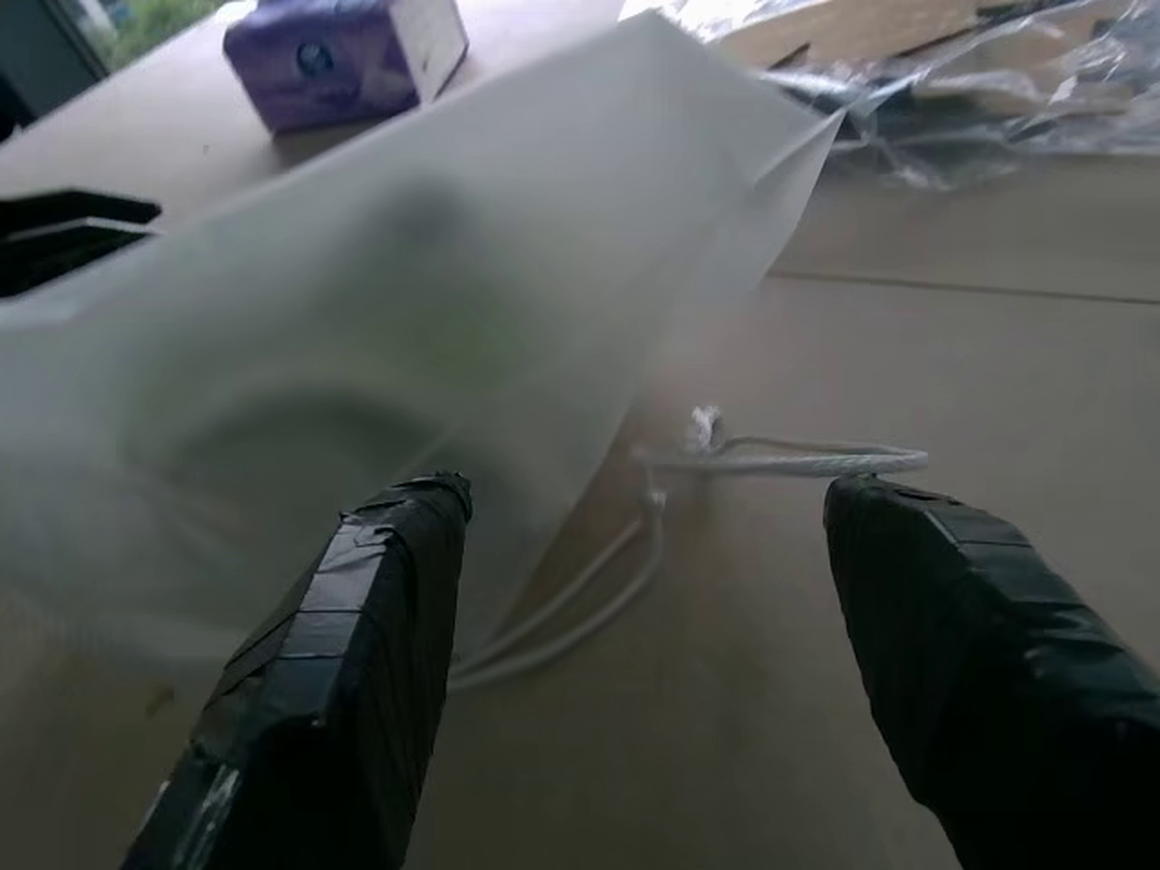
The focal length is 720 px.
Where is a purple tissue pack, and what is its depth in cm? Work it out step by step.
Pixel: (316, 62)
Opposite edges: (232, 66), (457, 66)
Apparent size = 457 - 232 = 225 px
Actual size ≈ 13.7 cm
Distance from the camera = focal length · actual size / apparent size = 720 · 13.7 / 225 = 43.8 cm
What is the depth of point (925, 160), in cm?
25.3
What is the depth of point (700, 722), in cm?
14.8
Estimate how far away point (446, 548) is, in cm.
9.0
